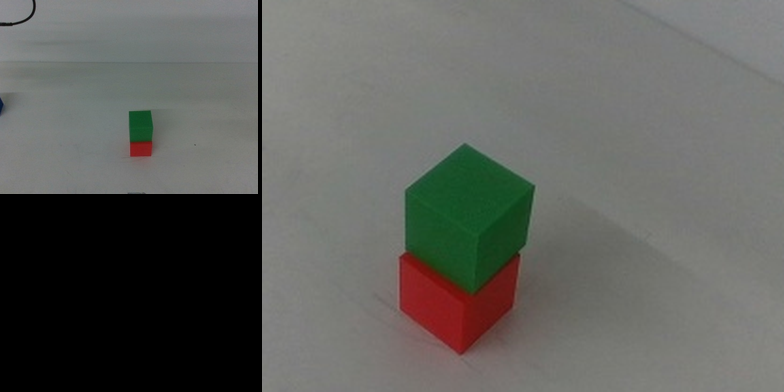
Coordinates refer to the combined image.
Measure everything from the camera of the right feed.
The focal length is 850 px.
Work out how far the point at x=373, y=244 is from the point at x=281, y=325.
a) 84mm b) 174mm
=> a
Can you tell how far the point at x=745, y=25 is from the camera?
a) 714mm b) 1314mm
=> a
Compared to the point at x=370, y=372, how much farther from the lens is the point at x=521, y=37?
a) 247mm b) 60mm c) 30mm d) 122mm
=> a
